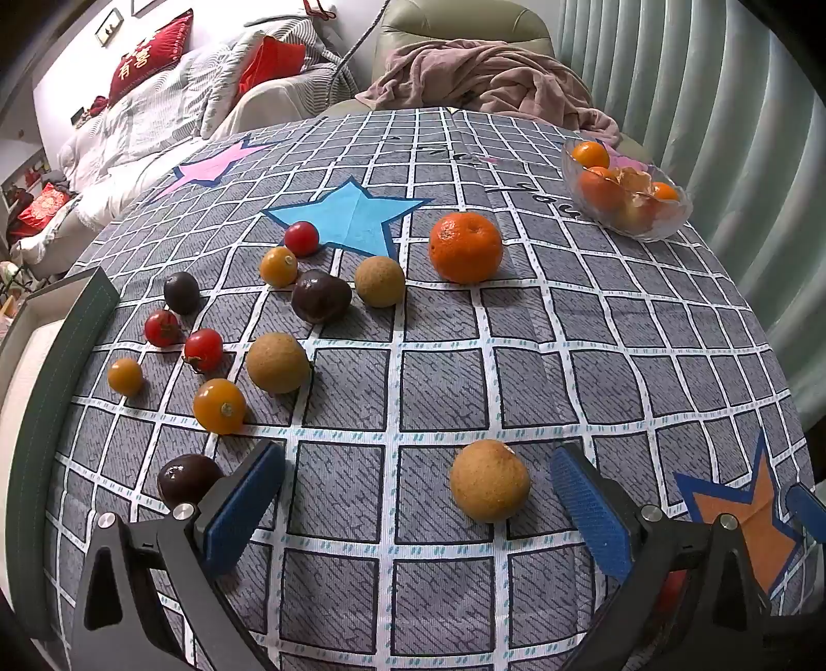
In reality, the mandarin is 3.8 cm wide.
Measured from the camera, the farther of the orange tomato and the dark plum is the orange tomato.
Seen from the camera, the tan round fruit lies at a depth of 8.7 cm.
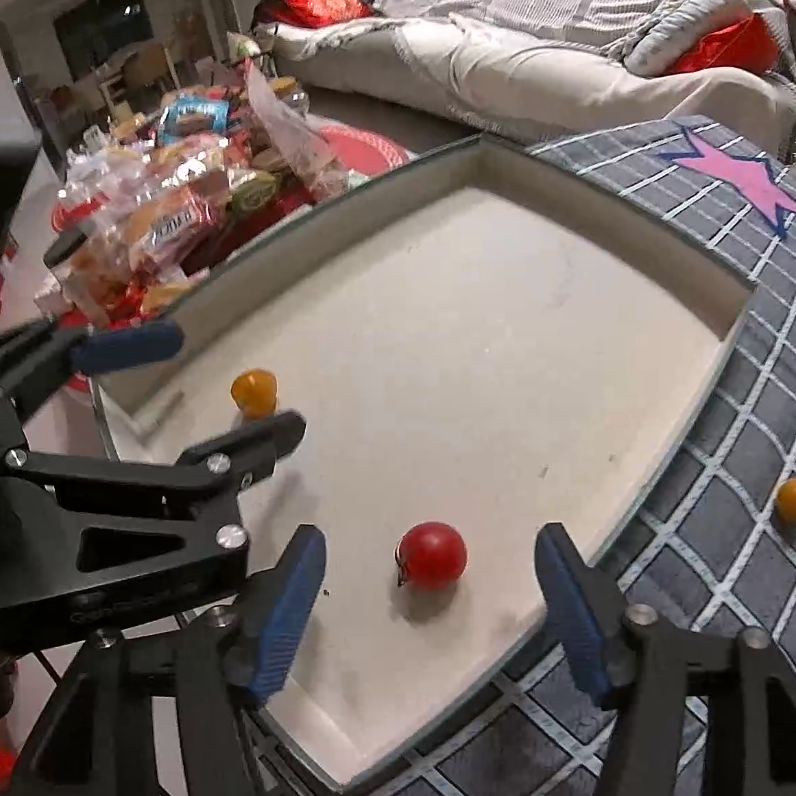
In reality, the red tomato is 2.4 cm wide.
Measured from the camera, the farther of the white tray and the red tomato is the white tray.
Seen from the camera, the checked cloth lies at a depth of 19.3 cm.
